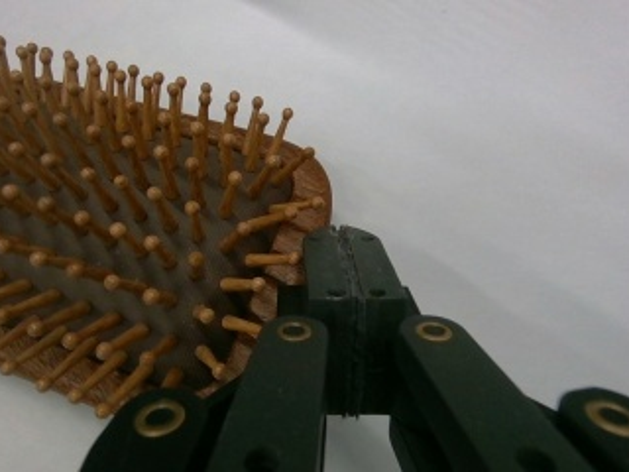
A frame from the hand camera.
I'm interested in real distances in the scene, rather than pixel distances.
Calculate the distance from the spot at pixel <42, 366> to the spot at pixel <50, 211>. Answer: roughly 3.2 centimeters
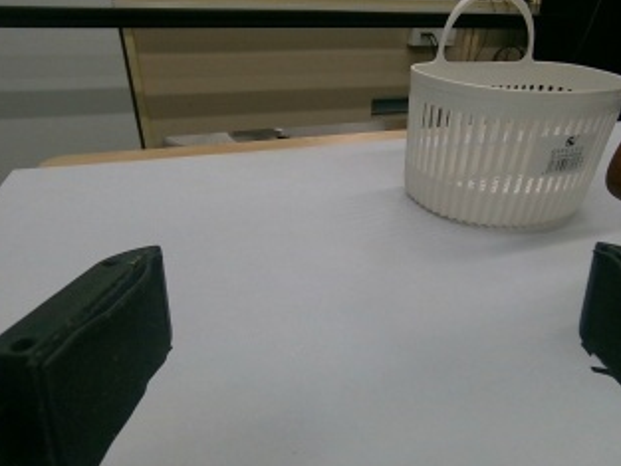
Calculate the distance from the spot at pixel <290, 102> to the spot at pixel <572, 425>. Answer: roughly 144.3 centimeters
